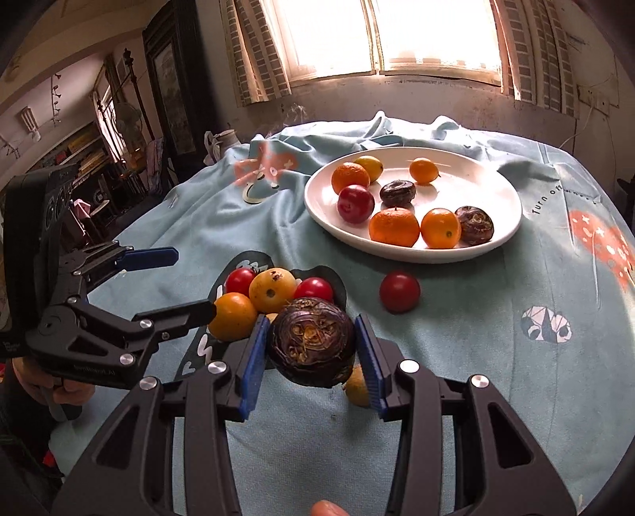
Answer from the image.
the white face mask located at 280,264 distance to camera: Can't see any white face mask
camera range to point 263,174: 14.9in
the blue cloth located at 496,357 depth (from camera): 4.8in
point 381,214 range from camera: 7.8in
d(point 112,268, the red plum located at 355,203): 9.0in
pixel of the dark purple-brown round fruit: 312,342
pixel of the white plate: 504,186
